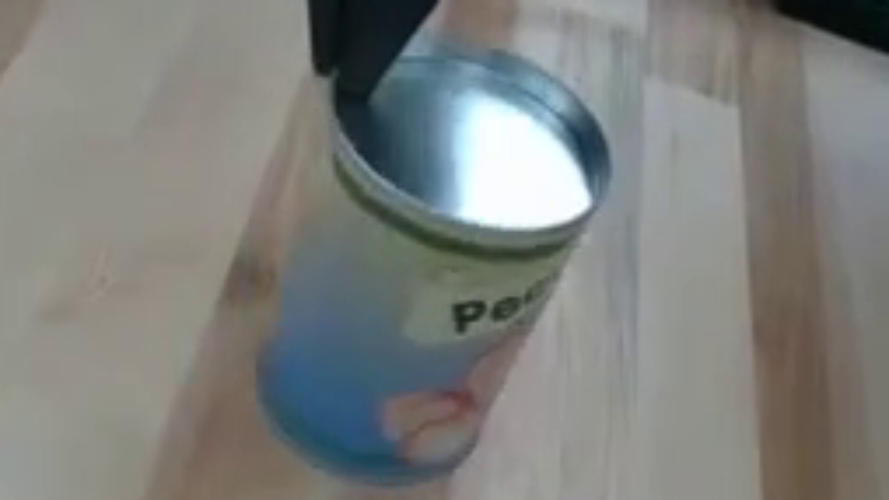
real length of the blue-labelled can seen at (467, 169) (meters): 0.118
width of the blue-labelled can seen at (467, 169) (meters): 0.058
camera depth of the blue-labelled can seen at (467, 169) (meters): 0.252
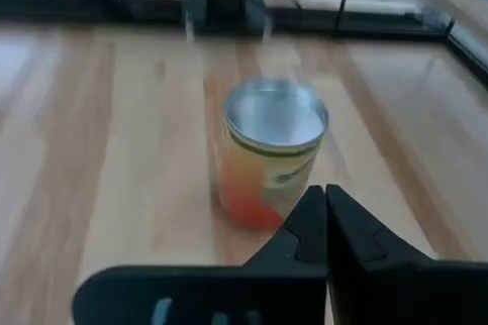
real length of the can seen at (276, 116) (meters): 0.113
width of the can seen at (276, 116) (meters): 0.063
camera depth of the can seen at (276, 116) (meters): 0.210
